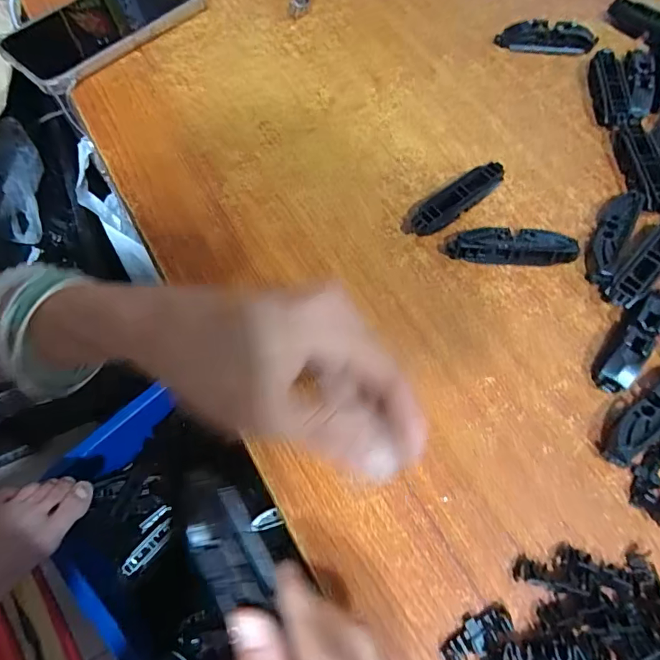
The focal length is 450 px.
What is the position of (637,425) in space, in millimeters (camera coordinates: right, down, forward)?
(158, 49, 231)

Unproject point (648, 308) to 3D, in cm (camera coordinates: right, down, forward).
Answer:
(18.4, -1.2, 26.1)

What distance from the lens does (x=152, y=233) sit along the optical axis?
1.020ft

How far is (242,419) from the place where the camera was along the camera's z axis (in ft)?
0.52

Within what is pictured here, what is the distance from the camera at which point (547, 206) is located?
313 mm

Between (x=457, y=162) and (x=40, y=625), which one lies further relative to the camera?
(x=40, y=625)

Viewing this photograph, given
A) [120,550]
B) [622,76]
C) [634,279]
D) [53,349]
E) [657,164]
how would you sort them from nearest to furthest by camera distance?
[53,349] < [634,279] < [657,164] < [622,76] < [120,550]

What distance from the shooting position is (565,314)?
0.909 feet

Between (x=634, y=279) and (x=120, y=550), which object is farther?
(x=120, y=550)

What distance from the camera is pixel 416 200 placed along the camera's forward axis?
316 mm

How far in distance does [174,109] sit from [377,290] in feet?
0.73

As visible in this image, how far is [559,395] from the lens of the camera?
25.5 cm

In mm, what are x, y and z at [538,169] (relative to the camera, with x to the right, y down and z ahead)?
(152, -117, 327)

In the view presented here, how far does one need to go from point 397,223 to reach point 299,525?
7.84 inches

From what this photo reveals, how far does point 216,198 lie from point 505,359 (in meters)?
0.22

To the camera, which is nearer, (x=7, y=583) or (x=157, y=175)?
(x=157, y=175)

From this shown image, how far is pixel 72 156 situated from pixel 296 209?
25.49 inches

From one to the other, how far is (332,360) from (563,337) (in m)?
0.18

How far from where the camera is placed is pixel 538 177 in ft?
1.06

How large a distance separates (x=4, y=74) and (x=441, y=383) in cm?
67.8

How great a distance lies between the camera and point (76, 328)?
187 mm

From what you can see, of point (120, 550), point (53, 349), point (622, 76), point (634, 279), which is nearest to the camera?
point (53, 349)

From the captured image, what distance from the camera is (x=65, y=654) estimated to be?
452 millimetres
